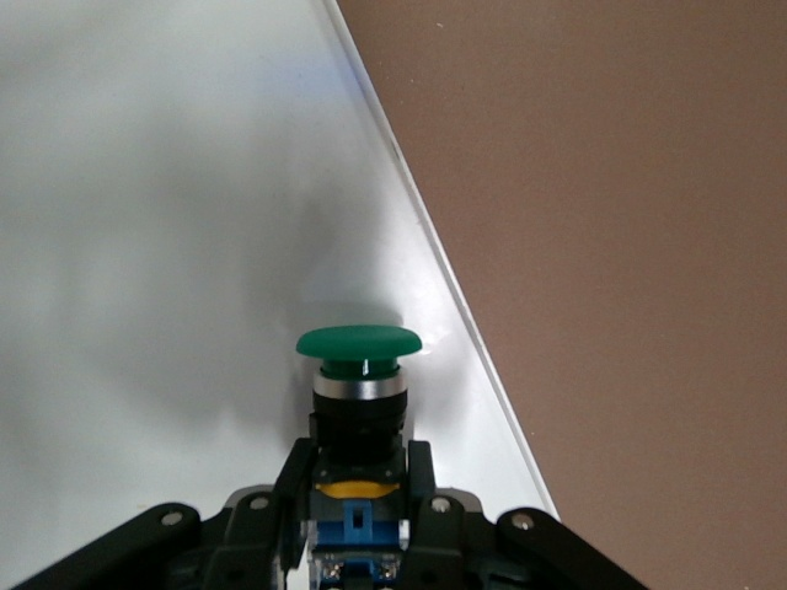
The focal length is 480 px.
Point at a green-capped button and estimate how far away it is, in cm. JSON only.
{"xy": [353, 350], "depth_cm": 13.5}
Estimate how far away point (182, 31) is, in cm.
15.2
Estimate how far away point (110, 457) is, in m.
0.162
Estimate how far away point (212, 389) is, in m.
0.164
